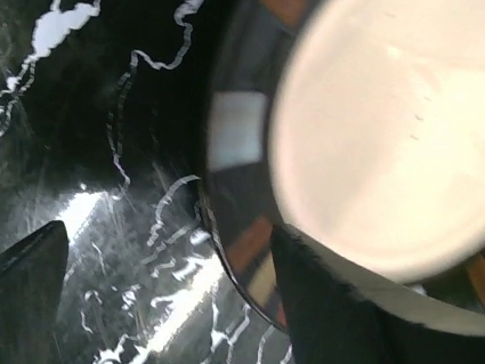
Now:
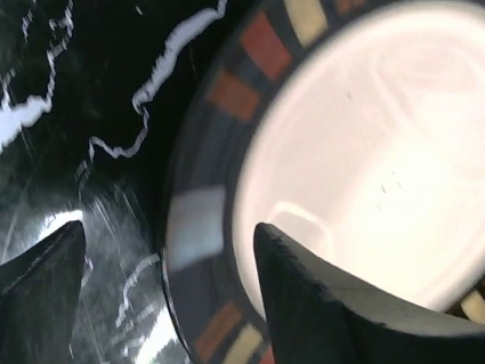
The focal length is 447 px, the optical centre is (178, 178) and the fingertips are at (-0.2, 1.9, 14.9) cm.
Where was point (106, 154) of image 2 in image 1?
[148, 66]
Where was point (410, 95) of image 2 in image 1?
[453, 12]
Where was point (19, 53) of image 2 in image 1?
out of view
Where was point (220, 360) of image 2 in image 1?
[250, 271]
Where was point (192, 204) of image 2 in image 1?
[232, 106]
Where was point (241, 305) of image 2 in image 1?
[273, 221]
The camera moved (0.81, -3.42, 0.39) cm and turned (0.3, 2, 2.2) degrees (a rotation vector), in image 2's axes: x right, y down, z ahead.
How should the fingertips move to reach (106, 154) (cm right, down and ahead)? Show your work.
Same point in image 1: (148, 66)
Lens distortion: small
With the camera's turn undone = (148, 66) rotated by (-0.3, -2, -2.2) degrees = (128, 70)
Shift in y = 70 − 154 = -84 px
Pixels from centre = 70 − 178 = -108 px
Depth = (focal length × move down − pixels from centre × move ahead) / shift = (447 × (-3.42) − (-108) × 0.39) / (-84) = (-1528.74 − (-42.12)) / (-84) = -1486.62 / (-84) = 17.7 cm
Right of the camera = (x − centre x) × depth / focal length = (106 − 178) × 17.7 / 447 = -2.9 cm
Down from the camera = (y − centre y) × depth / focal length = (154 − 178) × 17.7 / 447 = -1.0 cm
From the fingertips = (right, down, depth) − fingertips = (-2.9, -1.0, 17.7) − (-0.2, 1.9, 14.9) = (-2.7, -2.9, 2.8) cm
Between the fingers? no
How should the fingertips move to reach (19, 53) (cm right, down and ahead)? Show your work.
Same point in image 1: out of view, so can't triangulate
Depth by eye ≈ 15.4 cm
Right of the camera = (x − centre x) × depth / focal length = (19 − 178) × 15.4 / 447 = -5.5 cm
Down from the camera = (y − centre y) × depth / focal length = (53 − 178) × 15.4 / 447 = -4.3 cm
From the fingertips = (right, down, depth) − fingertips = (-5.5, -4.3, 15.4) − (-0.2, 1.9, 14.9) = (-5.3, -6.2, 0.5) cm
Between the fingers? no
